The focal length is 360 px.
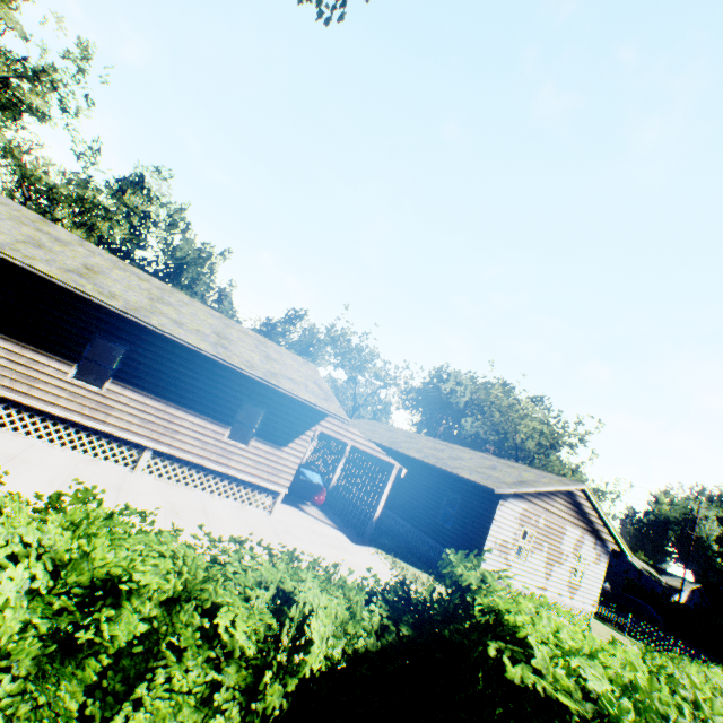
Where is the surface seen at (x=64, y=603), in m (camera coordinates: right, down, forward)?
(-2.19, 1.79, 2.67)

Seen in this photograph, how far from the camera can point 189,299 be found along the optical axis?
16562 mm

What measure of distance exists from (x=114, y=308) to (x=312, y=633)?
10.4 m

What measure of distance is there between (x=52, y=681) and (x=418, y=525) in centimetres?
1865

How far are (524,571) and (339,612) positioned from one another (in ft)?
55.8

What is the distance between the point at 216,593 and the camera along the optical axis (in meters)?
3.07

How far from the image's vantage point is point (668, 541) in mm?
69188

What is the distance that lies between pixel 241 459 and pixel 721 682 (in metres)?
14.5

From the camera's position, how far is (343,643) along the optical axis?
149 inches

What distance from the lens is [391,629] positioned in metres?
3.96

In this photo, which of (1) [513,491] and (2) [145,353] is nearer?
(2) [145,353]

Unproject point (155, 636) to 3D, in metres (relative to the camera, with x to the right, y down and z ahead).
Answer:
(-1.69, 2.26, 2.97)

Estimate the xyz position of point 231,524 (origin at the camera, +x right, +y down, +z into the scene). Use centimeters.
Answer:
(-403, 504, 1116)

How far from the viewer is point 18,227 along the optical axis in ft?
38.1

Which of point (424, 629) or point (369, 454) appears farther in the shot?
point (369, 454)

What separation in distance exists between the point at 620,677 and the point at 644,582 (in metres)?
56.8

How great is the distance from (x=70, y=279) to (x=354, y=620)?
11.5m

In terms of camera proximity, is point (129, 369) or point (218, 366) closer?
point (129, 369)

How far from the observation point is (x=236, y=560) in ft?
13.0

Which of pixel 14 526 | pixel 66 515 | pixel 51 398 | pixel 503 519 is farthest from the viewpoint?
pixel 503 519

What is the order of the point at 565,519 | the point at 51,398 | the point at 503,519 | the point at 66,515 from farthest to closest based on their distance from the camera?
the point at 565,519 → the point at 503,519 → the point at 51,398 → the point at 66,515

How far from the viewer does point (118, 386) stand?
11.5 m

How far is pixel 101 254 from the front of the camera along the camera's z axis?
1462 cm
